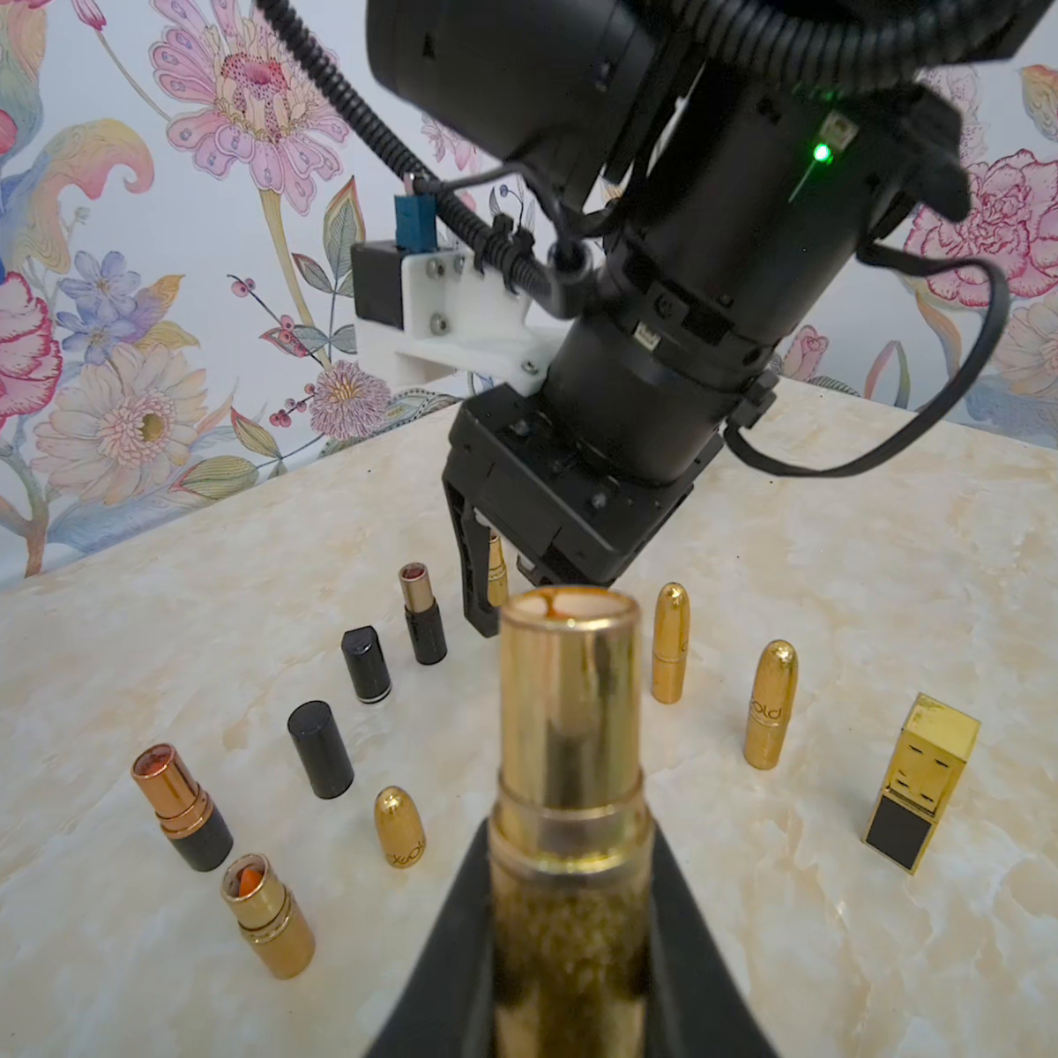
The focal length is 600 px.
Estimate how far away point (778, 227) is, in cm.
13.4
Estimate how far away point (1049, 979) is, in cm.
23.1
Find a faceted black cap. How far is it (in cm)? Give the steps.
Position in the image: (366, 666)
Edge pixels: (356, 629), (377, 703)
Size in the image = √((377 - 356)² + (703 - 629)²) = 77 px
Physical size ≈ 4.5 cm
Distance = focal length · physical size / size in the image = 600 · 4.5 / 77 = 35.1 cm
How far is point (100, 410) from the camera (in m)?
0.49
